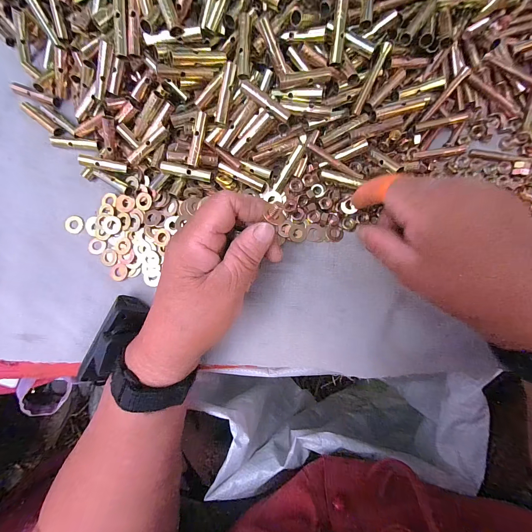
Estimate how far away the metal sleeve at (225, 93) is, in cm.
21.6
